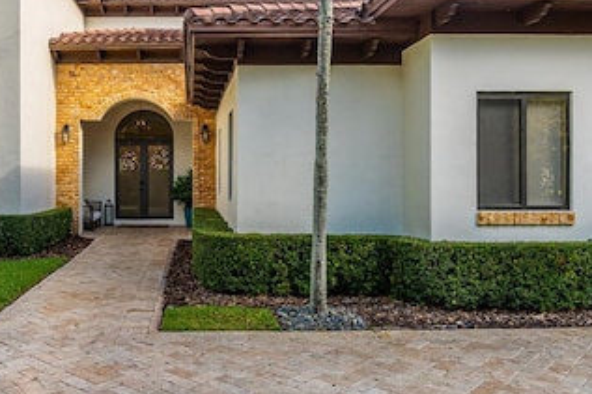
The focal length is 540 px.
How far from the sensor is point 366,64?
826 cm

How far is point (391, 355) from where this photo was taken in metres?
5.89

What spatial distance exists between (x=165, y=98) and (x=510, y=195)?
1025 cm

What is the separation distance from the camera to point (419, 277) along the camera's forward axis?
7.50 meters

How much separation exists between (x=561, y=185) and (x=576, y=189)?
180 mm

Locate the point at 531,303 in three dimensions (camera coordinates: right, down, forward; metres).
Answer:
(3.00, 1.33, 7.50)

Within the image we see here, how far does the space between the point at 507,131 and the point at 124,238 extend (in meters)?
10.2

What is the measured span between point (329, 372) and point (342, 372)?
124 mm

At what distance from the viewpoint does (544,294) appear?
7492mm

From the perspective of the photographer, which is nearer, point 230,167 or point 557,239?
point 557,239

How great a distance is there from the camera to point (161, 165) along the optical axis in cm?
1756

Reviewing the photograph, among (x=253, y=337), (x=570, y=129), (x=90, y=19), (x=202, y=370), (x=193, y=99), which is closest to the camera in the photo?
(x=202, y=370)

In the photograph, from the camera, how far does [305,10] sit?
766 cm

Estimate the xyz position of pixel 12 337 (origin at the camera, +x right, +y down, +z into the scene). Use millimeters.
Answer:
(-3293, 1604, 6089)

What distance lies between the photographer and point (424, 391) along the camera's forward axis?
5046mm

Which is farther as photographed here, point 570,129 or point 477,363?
point 570,129

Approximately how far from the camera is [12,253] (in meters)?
11.3

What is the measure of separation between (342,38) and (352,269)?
3355mm

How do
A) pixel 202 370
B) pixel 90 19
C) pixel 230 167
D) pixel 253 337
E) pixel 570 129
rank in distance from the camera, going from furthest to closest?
pixel 90 19 > pixel 230 167 > pixel 570 129 > pixel 253 337 > pixel 202 370

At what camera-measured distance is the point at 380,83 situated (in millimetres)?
8324

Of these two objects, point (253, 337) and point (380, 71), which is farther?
point (380, 71)

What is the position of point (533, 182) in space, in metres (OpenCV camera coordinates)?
(3.20, -0.25, 7.73)

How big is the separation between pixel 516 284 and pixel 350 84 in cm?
357
